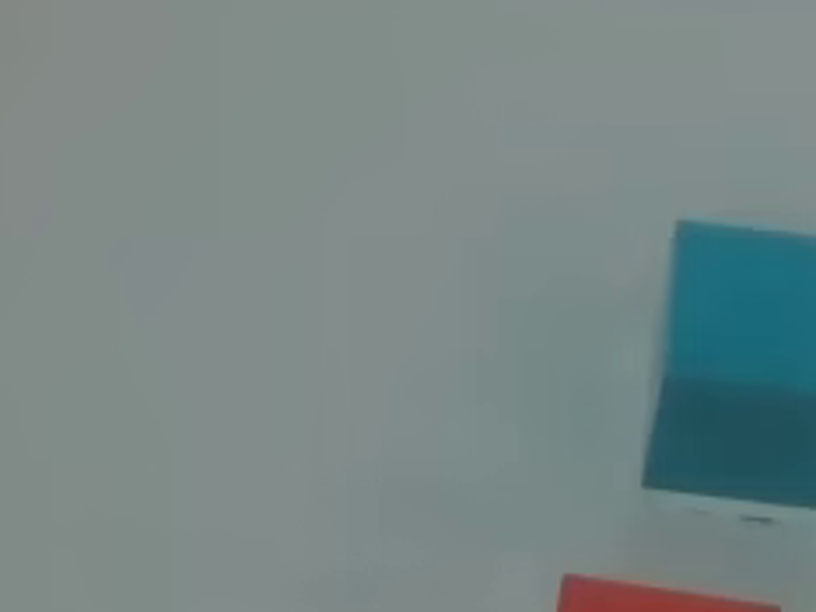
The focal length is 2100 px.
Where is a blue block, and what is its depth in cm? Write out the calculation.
Pixel: (768, 368)
Edge pixels: (748, 501), (781, 237)
Span in the image = √((781 − 748)² + (501 − 237)²) = 266 px
Real span ≈ 5.3 cm
Depth = focal length × real span / span in the image = 2100 × 5.3 / 266 = 41.8 cm
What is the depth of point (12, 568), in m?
0.403
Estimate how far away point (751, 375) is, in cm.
39.9
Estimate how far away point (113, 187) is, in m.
0.468
